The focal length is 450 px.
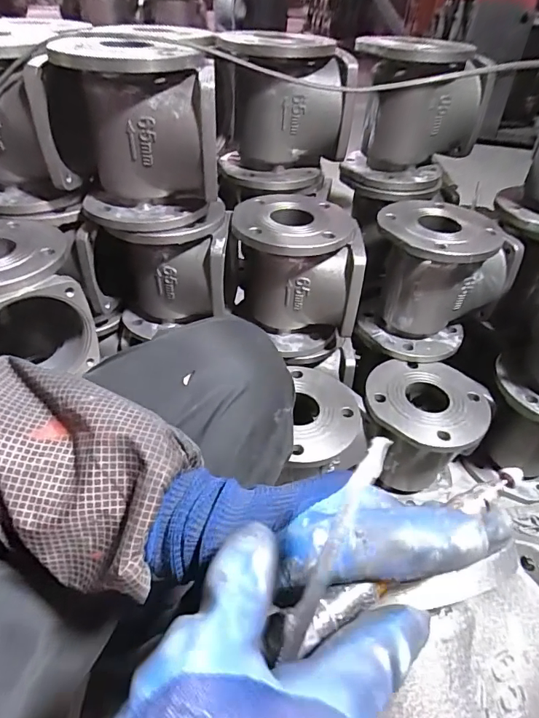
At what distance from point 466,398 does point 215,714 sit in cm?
62.0

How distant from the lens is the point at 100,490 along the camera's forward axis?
21.8cm

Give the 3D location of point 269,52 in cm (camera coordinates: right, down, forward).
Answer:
(0.0, -39.7, 57.8)

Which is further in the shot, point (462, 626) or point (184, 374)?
point (184, 374)

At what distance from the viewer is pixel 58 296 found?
1.758 ft

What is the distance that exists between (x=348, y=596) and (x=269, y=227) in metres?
0.51

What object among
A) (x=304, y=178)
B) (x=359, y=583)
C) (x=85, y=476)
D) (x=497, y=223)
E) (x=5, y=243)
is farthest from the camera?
(x=304, y=178)

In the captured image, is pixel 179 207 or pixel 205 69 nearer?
pixel 205 69

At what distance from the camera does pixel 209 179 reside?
1.791 feet

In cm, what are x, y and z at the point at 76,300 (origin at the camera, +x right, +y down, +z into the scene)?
(-24.1, -7.3, 55.8)

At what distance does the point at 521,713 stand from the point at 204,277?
55.4 centimetres

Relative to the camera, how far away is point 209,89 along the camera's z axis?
1.619 ft

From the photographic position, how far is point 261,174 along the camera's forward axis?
713mm

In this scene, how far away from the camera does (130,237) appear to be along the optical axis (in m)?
0.59

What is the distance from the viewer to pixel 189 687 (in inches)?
5.29

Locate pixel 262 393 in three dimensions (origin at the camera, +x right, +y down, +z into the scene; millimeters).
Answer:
(-5, 24, 308)

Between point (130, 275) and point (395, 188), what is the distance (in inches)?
18.03

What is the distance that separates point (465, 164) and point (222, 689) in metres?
1.70

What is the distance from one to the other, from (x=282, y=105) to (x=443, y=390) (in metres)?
0.48

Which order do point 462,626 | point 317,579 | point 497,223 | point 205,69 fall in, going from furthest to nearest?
point 497,223
point 205,69
point 462,626
point 317,579

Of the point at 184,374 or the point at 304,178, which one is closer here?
the point at 184,374

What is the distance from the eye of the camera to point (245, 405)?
30.2 centimetres

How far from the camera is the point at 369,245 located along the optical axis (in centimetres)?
81.2
